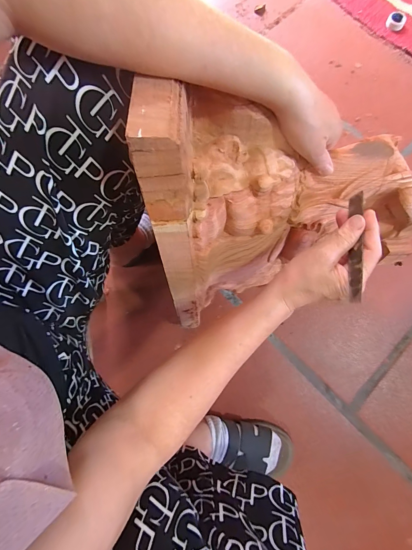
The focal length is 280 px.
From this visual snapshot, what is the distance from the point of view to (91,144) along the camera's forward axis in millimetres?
254

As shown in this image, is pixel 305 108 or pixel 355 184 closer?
pixel 305 108

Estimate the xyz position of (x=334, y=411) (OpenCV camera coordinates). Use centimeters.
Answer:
(25.7, 26.8, 56.5)

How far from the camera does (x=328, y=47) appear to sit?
2.295 feet

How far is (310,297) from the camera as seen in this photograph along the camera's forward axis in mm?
280

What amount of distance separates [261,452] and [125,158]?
510 mm

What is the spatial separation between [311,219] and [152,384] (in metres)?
0.267

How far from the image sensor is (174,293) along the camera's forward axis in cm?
40.9

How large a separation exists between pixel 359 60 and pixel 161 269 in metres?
0.771

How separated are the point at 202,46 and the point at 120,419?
329 mm

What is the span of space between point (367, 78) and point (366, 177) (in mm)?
609

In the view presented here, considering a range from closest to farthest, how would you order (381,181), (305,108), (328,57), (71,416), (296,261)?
(305,108) < (296,261) < (381,181) < (71,416) < (328,57)

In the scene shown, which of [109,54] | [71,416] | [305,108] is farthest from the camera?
[71,416]

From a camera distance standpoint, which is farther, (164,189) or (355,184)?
(355,184)

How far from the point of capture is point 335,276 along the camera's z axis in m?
0.270

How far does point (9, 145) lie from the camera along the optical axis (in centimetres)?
25.1

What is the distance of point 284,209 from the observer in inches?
12.39

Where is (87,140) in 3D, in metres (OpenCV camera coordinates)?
(-0.104, -0.121, 0.252)

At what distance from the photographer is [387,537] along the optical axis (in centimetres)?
51.6

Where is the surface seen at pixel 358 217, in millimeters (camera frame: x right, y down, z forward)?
(155, -59, 272)

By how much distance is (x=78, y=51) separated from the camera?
0.199 metres

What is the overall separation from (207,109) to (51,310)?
30.4 centimetres

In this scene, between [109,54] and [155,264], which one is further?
[155,264]
